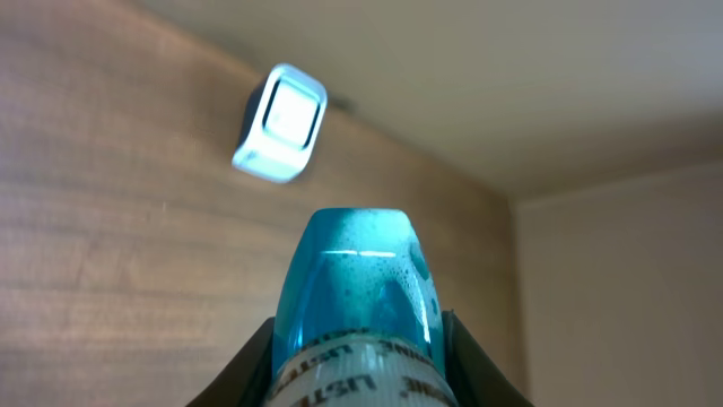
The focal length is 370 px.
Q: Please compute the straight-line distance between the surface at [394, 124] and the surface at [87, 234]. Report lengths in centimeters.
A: 50.1
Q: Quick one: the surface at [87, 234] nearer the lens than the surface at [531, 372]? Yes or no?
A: Yes.
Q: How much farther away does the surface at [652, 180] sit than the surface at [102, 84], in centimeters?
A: 40.1
